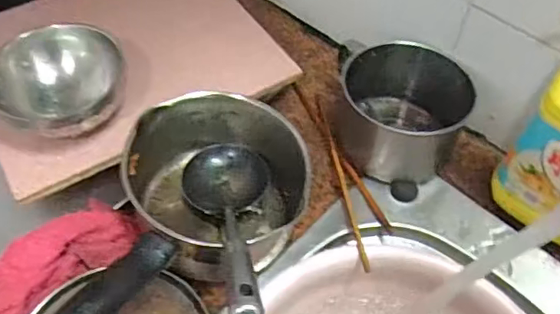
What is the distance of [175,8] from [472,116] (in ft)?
1.321

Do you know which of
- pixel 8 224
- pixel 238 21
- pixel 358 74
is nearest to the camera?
pixel 8 224

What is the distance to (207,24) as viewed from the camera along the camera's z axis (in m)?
0.689

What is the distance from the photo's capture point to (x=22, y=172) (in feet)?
1.770

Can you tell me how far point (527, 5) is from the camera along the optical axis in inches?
20.62

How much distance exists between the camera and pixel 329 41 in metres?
0.767

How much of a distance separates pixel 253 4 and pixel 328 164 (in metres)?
0.303

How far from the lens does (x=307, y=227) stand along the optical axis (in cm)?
57.0

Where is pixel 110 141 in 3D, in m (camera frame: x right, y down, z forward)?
(-0.178, -0.017, 0.569)

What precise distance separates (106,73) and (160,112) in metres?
0.092

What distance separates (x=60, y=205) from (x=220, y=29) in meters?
0.288

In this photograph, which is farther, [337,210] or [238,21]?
[238,21]

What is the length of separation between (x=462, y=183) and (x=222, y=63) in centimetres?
31.4

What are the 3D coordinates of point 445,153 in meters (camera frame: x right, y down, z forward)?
(0.189, -0.004, 0.618)

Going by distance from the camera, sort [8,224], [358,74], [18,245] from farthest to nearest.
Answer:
1. [358,74]
2. [8,224]
3. [18,245]

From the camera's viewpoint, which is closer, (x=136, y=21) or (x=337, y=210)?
(x=337, y=210)

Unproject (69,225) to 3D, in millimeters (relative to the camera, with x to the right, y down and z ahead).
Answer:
(-195, 63, 501)

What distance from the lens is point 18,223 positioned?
56.7 centimetres

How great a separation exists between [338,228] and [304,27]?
33.9cm

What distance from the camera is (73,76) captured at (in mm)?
578

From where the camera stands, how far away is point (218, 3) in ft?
2.352

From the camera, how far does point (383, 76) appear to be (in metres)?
0.628

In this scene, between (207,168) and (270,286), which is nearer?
(270,286)
